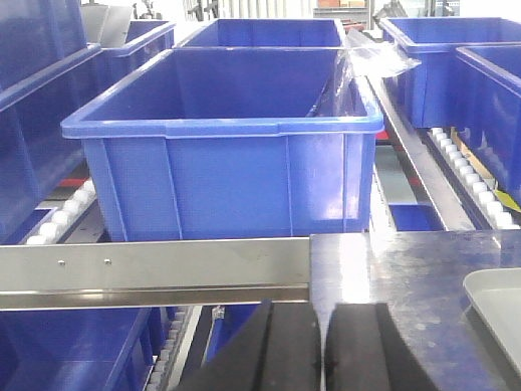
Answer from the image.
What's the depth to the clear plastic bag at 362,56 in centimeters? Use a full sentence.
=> From the viewpoint of this photo, the clear plastic bag at 362,56 is 80 centimeters away.
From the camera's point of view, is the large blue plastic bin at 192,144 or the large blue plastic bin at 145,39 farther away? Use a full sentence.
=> Out of the large blue plastic bin at 145,39 and the large blue plastic bin at 192,144, the one further from the camera is the large blue plastic bin at 145,39.
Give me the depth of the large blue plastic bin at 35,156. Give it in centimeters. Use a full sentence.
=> The estimated depth of the large blue plastic bin at 35,156 from the camera is 70 centimeters.
